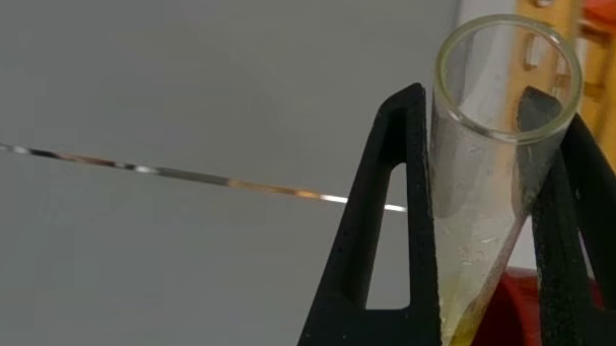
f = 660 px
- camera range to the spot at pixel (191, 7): 41.9 cm.
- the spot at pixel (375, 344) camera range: 7.9 cm.
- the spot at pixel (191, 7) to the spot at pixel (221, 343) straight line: 21.3 cm.
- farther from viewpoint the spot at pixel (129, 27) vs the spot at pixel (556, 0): The spot at pixel (129, 27).
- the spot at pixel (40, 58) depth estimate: 39.1 cm.
